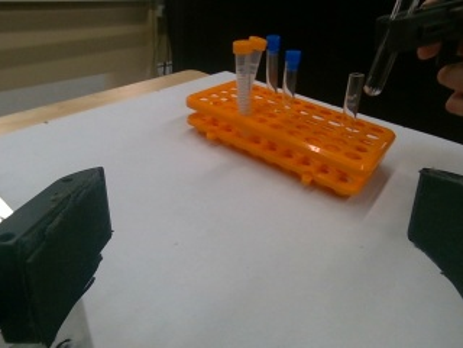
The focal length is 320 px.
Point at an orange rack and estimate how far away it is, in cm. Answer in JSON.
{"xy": [326, 147], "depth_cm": 33.5}
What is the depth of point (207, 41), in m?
1.50
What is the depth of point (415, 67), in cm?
92.1
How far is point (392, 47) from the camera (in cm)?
23.6
